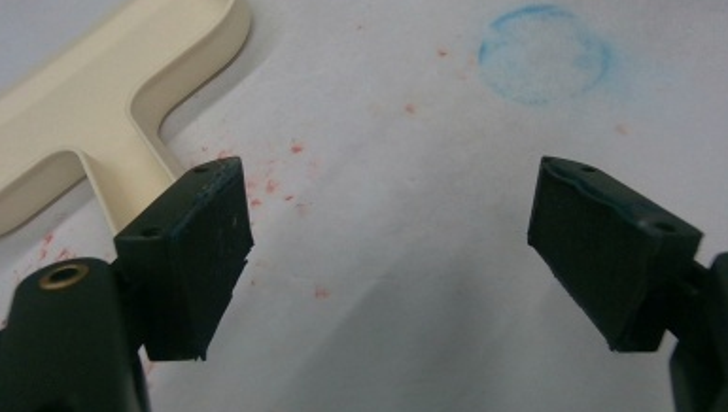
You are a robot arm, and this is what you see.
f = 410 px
Work out how far the point at (63, 108) is from the camera's viewpoint.
About 20.5 centimeters
Work out how far the point at (672, 97) is from the camera's viewpoint.
About 13.2 centimeters
Work out how far the point at (415, 320) is from the camera's viewpoint.
About 12.1 centimeters
Work out how far the point at (694, 93) is from the camera's viewpoint.
About 13.0 centimeters
Work out how far the point at (193, 80) is from the camera's viewpoint.
About 18.1 centimeters
Work out how far the point at (210, 208) is from the camera's viewpoint.
About 8.7 centimeters
